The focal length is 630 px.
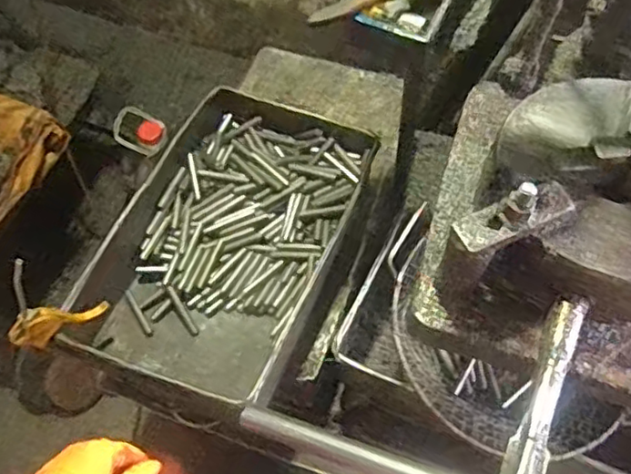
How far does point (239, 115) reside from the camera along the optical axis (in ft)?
3.385

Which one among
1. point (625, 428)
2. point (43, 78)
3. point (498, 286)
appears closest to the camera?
point (498, 286)

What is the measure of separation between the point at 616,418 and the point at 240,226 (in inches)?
22.38

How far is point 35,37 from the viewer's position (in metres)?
2.046

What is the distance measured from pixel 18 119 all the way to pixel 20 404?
66.0 cm

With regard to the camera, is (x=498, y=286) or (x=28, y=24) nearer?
(x=498, y=286)

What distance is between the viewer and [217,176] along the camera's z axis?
3.164ft

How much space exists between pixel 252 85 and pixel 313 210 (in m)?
0.339

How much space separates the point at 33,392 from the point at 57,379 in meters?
0.068

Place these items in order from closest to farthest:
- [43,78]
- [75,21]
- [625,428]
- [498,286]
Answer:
[498,286] < [625,428] < [43,78] < [75,21]

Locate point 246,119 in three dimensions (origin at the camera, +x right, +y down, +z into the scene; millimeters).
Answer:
(-112, -190, 1023)

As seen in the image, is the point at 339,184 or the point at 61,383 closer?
the point at 339,184

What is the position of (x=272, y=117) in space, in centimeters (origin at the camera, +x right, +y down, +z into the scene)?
(-6.8, -19.1, 100.5)

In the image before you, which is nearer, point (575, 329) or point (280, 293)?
point (575, 329)

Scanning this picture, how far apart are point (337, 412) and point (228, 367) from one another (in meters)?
0.201

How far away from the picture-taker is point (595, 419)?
29.44 inches

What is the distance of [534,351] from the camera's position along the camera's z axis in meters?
0.498

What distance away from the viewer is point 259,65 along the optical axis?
1166mm

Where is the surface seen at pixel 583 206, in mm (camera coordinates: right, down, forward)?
(206, -24, 476)

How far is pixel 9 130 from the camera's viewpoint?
4.012ft

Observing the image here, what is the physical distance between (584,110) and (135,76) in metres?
1.740

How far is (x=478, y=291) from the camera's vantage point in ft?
1.666

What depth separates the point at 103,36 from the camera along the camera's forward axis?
2.040 m
